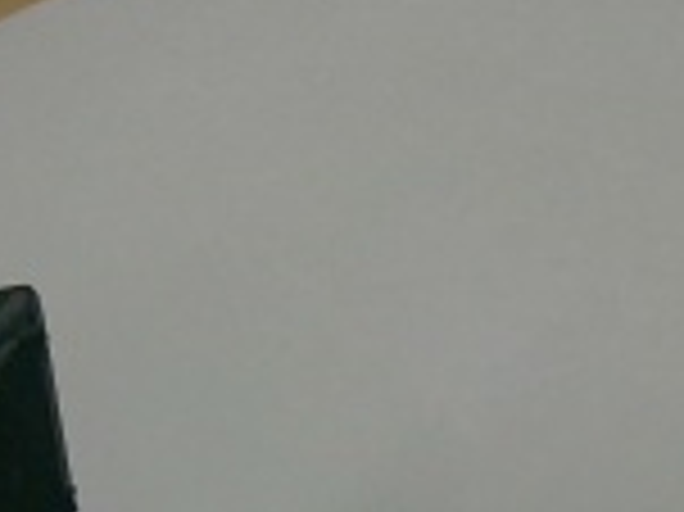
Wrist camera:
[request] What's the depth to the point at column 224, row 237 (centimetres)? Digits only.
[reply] 25.7
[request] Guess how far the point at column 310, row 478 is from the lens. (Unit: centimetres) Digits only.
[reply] 18.8
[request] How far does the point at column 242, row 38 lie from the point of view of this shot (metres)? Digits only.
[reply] 0.350
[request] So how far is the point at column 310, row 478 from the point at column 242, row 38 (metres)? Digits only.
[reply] 0.201
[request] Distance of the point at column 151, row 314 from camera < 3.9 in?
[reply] no
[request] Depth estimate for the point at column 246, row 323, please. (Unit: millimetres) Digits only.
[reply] 228
